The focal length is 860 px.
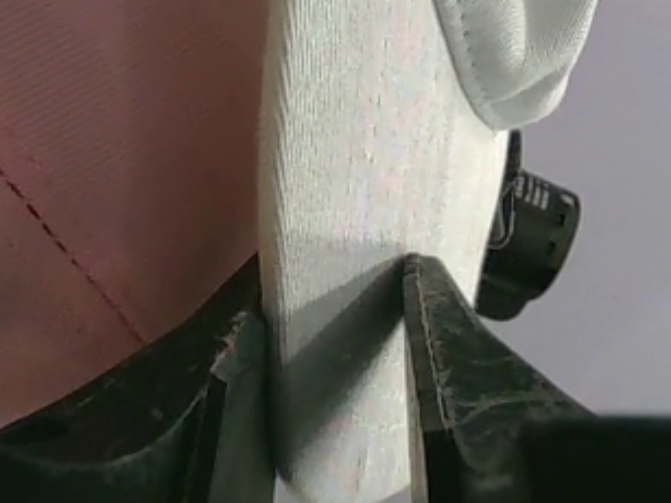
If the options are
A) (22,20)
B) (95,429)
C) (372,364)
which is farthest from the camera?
(372,364)

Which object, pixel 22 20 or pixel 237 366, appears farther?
pixel 22 20

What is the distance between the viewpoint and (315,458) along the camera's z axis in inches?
5.51

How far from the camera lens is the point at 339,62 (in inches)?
4.58

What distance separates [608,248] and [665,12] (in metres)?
0.24

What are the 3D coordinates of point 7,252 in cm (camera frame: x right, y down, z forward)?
(-4.6, 0.0, 12.2)

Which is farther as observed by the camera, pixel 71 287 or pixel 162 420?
pixel 71 287

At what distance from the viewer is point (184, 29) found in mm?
141

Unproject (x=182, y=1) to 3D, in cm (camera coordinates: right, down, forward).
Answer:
(-2.5, -4.2, 14.1)

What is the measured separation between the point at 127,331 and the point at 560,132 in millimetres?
764

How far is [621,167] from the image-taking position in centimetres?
83.7

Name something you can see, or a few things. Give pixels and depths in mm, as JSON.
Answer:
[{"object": "white hat", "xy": [372, 38], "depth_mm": 120}]

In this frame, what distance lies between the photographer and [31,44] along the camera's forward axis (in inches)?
4.76

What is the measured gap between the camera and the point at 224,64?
0.15 meters

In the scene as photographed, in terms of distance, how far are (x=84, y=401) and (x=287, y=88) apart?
0.05m

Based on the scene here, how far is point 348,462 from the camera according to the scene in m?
0.15

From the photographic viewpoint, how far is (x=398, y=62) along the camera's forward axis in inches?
4.97
